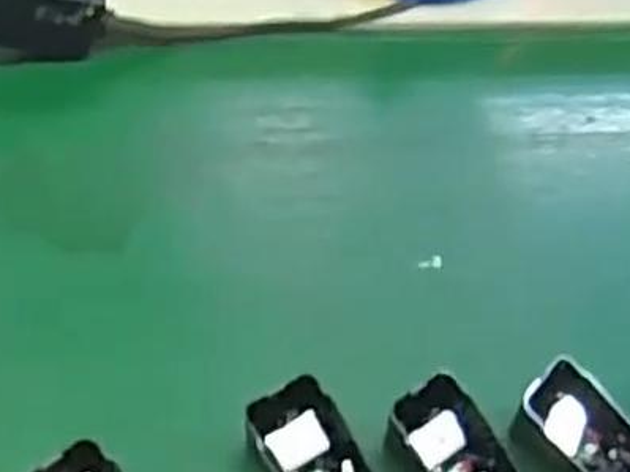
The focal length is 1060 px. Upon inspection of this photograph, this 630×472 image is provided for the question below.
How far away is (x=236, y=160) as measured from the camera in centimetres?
69.8

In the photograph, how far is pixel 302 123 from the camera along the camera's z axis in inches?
28.64

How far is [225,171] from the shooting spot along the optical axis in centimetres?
69.0

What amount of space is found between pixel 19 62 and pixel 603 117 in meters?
0.410

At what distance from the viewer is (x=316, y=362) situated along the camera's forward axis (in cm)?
64.8

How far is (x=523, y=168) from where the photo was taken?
73.6 cm

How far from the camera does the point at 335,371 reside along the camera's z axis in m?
0.655

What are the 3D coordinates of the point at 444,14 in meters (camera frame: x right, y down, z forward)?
(0.098, -0.168, 0.787)

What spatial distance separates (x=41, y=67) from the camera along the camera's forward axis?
72.8cm

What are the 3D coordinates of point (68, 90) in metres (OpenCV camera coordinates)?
(-0.167, -0.100, 0.718)

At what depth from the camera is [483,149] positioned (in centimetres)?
73.3

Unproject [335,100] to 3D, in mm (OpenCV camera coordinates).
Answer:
(15, -97, 744)

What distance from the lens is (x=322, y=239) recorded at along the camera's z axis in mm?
687
